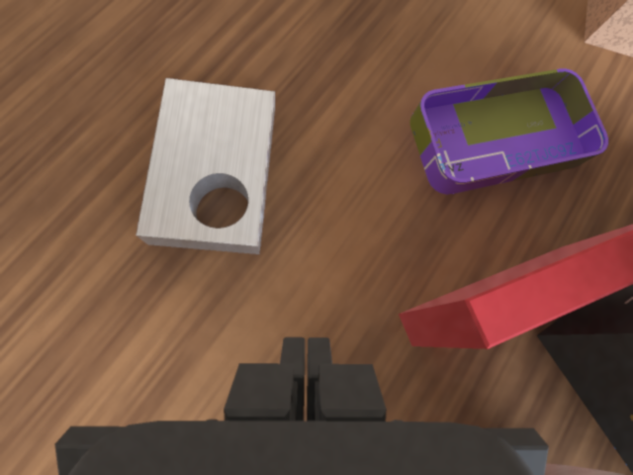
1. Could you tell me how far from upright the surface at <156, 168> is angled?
90°
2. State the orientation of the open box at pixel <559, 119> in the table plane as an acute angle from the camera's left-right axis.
14°
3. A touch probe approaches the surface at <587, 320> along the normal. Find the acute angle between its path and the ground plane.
0°
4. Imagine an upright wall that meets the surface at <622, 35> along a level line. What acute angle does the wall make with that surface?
0°
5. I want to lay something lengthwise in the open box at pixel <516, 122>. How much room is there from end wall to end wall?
8.2 centimeters
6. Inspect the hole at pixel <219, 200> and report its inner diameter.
2.3 centimeters
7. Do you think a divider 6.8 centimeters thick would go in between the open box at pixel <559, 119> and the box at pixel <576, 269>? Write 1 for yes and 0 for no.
0
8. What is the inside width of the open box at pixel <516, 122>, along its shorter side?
4.3 centimeters
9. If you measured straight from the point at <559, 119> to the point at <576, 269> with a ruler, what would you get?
12.0 centimeters
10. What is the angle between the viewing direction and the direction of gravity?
16°
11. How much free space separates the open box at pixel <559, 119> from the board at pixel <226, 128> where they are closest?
6.5 centimeters
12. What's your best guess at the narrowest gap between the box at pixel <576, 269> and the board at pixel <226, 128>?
6.4 centimeters
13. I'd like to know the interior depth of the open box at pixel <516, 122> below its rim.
1.3 centimeters
